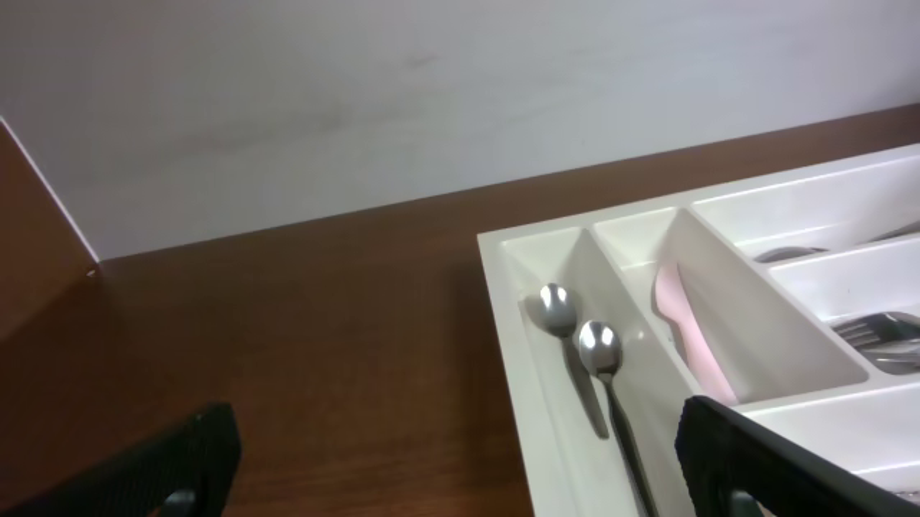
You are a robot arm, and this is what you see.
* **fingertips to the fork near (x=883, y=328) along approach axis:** 17.1 cm.
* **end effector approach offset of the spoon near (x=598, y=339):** 18.6 cm.
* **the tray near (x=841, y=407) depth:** 21.8 cm.
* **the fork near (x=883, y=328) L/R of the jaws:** Right.
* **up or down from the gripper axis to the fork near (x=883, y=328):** Down.
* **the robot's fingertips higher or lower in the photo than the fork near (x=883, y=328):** Lower.
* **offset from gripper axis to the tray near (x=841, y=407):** Right by 18.0 cm / down by 8.7 cm.
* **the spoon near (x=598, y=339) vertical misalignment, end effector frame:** Down by 11.3 cm.
